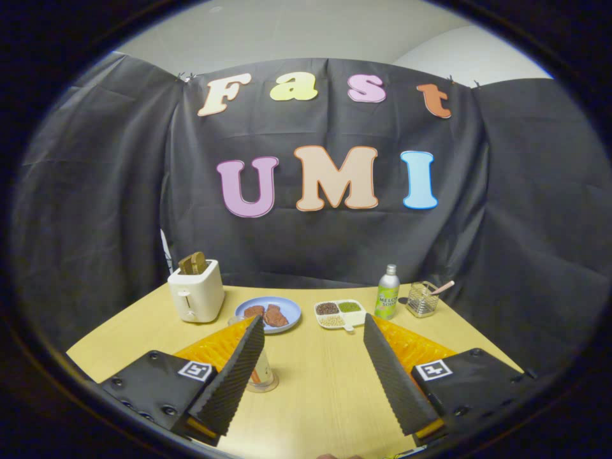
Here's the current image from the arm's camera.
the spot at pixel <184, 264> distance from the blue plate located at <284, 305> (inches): 14
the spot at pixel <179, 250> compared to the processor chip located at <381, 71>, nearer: no processor chip in this image
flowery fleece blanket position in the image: no flowery fleece blanket visible
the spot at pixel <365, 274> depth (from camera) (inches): 36
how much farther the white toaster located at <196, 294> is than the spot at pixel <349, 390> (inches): 9
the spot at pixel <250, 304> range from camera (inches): 25
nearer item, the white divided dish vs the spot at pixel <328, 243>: white divided dish
